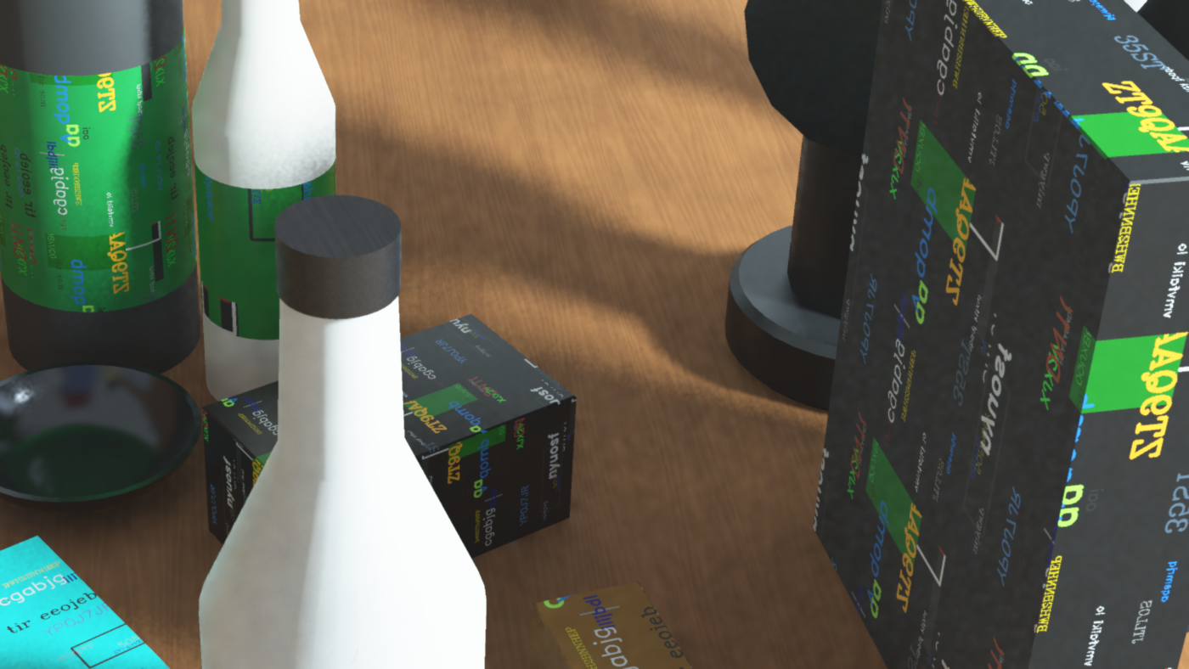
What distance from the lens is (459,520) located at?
88.1cm

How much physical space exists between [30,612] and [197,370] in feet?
0.697

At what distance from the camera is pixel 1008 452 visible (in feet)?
2.368

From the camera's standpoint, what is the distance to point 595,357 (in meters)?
1.029

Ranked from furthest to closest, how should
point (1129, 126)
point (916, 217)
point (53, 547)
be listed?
point (53, 547)
point (916, 217)
point (1129, 126)

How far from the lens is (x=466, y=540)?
2.917ft

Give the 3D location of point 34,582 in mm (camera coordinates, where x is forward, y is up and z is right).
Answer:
(825, -94, -211)

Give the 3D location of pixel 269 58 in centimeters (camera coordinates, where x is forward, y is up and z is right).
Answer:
(89.5, 11.3, -13.3)

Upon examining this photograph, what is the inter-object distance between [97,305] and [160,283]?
0.029 m

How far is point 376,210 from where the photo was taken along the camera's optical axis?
52.8 centimetres

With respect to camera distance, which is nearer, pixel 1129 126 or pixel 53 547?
pixel 1129 126

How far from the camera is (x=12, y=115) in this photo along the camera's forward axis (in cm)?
92.0

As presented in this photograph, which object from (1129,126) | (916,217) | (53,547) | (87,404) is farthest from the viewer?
(87,404)

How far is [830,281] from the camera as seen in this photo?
99.6cm

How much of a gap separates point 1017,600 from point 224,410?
32.6 centimetres

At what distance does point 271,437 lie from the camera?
2.801 feet

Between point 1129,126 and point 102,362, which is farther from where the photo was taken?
point 102,362

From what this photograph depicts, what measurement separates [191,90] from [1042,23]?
64.7cm

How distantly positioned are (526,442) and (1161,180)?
1.088 feet

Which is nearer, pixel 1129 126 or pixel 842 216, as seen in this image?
pixel 1129 126

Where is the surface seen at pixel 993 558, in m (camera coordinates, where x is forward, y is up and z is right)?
(0.742, -0.076, 0.135)

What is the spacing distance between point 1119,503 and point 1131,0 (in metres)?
0.470

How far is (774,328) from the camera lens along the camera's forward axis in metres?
0.996
